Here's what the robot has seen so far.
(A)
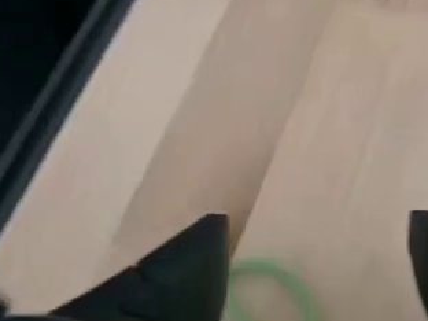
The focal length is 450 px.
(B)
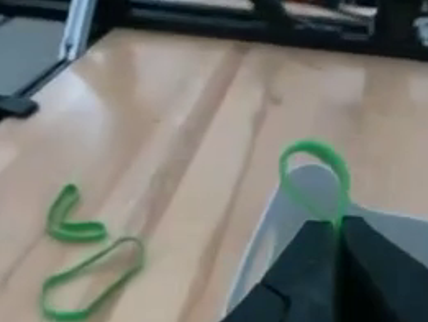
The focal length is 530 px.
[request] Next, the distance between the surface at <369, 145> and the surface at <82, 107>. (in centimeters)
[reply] 26.6 cm
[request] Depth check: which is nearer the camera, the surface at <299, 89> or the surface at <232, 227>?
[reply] The surface at <232, 227>
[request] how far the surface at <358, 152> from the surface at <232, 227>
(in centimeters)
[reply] 14.4 cm
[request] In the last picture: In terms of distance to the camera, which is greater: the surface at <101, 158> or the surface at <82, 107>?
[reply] The surface at <82, 107>
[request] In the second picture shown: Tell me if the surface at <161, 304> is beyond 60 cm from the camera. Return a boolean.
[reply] False
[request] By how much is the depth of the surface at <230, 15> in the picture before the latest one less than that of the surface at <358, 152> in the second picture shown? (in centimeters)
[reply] 24.0 cm
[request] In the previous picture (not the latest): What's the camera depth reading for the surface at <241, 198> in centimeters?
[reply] 17.4 cm
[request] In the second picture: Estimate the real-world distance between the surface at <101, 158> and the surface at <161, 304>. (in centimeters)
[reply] 16.2 cm
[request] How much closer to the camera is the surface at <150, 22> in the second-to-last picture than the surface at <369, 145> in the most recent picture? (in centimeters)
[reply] 23.8 cm
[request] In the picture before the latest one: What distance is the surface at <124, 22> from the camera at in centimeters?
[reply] 21.7 cm
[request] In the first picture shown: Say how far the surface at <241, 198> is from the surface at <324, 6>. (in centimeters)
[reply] 9.5 cm
